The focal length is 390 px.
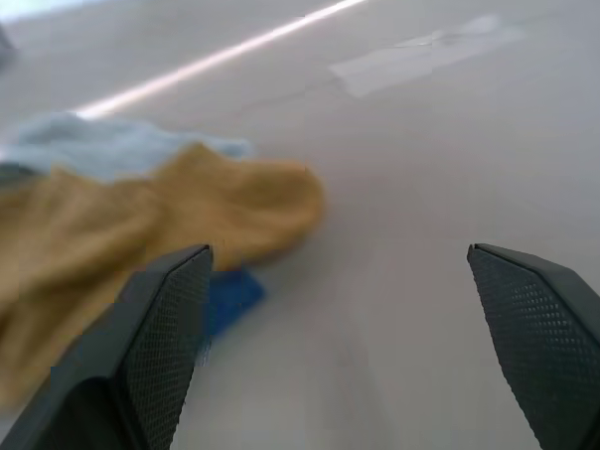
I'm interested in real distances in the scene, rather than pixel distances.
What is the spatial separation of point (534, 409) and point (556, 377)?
0.035 feet

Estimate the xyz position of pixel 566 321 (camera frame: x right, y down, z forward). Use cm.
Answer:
(4.5, 1.6, 6.5)

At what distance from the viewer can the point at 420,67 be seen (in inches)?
11.69

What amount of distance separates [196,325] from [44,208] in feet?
0.51

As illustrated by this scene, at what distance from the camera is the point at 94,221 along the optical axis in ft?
0.56

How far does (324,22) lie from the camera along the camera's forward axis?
0.38 metres

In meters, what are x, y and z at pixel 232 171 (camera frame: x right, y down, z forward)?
(-0.035, -0.028, 0.203)

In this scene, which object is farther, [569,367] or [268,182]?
[268,182]

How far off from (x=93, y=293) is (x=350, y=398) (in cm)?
10.7

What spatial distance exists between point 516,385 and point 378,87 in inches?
9.55

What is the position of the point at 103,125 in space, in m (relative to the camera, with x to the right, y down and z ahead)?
(-0.129, -0.066, 0.258)

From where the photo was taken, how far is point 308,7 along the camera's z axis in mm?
406

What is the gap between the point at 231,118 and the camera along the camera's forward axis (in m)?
0.27

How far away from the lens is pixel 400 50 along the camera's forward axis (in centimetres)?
31.9

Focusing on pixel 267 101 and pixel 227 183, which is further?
pixel 267 101

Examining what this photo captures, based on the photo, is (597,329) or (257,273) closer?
(597,329)

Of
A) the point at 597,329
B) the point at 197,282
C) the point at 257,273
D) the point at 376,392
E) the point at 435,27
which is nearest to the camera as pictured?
the point at 597,329

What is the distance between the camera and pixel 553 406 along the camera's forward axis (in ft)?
0.22

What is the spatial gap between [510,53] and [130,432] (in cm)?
34.4

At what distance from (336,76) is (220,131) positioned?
0.10m

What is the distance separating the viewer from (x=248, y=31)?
38.0 cm

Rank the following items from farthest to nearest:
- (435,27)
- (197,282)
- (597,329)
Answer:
1. (435,27)
2. (197,282)
3. (597,329)

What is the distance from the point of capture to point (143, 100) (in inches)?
12.05
